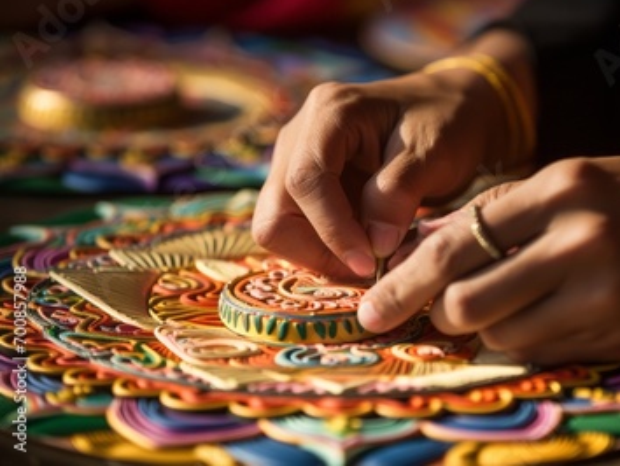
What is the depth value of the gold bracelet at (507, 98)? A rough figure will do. 33 in
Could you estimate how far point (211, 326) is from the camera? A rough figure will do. 26 in
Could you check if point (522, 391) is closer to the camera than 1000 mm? yes
